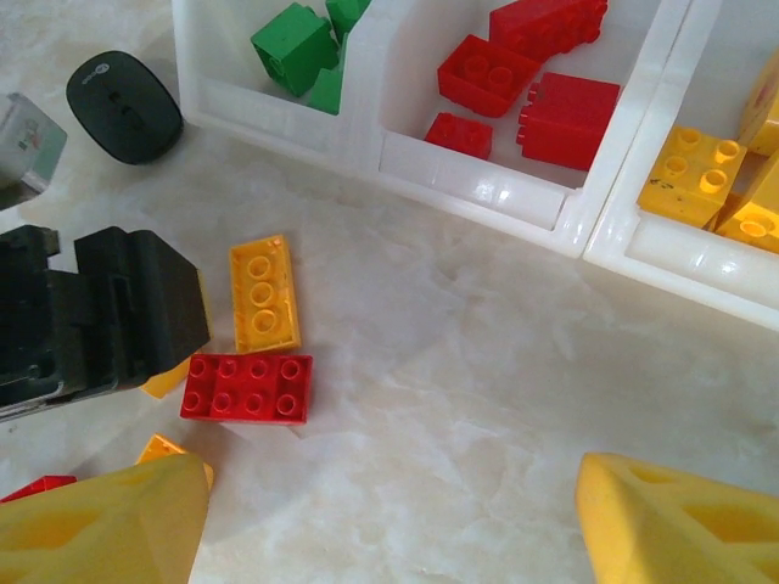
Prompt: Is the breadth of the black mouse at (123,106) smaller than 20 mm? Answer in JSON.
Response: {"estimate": false}

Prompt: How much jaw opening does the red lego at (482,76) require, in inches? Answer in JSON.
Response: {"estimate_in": 1.8}

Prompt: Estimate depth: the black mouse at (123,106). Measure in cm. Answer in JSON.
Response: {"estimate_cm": 30.3}

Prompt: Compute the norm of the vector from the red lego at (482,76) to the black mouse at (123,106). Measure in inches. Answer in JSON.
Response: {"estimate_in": 8.9}

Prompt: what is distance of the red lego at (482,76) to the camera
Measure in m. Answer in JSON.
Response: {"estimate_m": 0.265}

